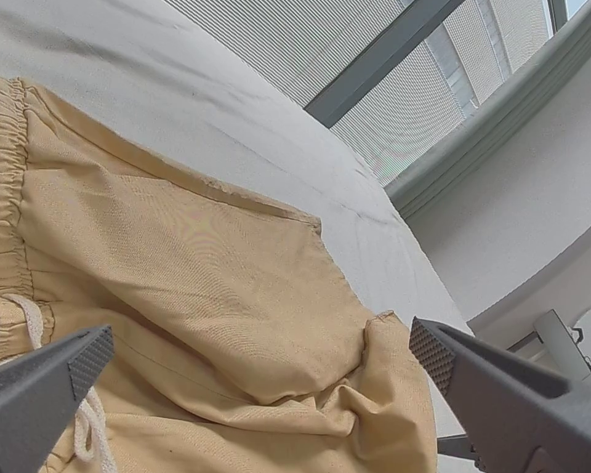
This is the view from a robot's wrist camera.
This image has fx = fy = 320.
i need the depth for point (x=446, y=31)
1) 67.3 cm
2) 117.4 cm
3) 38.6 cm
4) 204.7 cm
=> 2) 117.4 cm
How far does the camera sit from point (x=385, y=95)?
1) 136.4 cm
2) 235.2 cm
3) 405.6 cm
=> 1) 136.4 cm
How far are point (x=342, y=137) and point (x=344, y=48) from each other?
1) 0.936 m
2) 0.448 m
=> 2) 0.448 m
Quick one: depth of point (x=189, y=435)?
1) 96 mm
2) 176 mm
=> 2) 176 mm
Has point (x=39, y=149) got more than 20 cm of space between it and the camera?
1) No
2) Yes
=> 1) No
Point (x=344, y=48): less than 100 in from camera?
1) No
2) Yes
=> 2) Yes
